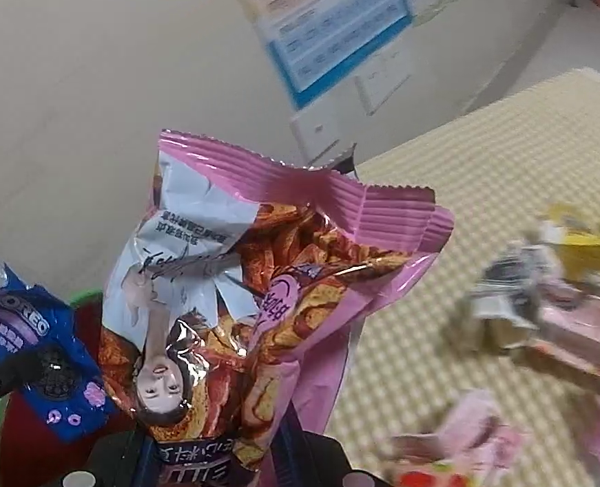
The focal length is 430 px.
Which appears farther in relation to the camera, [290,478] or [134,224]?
[134,224]

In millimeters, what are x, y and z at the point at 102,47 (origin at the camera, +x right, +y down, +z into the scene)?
(-223, -248, 435)

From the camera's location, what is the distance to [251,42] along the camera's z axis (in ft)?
1.886

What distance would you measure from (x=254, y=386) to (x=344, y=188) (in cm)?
4.9

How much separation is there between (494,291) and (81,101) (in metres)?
0.469

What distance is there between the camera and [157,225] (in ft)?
0.307

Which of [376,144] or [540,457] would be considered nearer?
[540,457]

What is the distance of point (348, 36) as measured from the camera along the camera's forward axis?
696 millimetres

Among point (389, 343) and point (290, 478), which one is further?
point (389, 343)

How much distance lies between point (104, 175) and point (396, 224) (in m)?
0.483

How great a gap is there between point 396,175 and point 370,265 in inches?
12.10

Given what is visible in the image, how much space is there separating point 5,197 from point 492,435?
520 mm

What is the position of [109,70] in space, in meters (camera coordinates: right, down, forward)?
(-0.219, -0.220, 0.452)

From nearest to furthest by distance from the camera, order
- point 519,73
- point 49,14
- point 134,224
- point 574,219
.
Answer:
point 574,219
point 49,14
point 134,224
point 519,73

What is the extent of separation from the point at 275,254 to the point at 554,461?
20.2cm

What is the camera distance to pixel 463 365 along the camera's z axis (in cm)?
24.0

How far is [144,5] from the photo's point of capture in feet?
1.480

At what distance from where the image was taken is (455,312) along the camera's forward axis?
268 mm

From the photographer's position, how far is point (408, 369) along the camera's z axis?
9.89 inches

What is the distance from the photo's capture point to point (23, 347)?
19.8 centimetres

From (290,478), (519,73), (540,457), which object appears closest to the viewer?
(290,478)

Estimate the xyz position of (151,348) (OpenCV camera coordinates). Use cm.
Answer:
(-3.3, 2.3, 8.8)

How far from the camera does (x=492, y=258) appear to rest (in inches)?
11.32
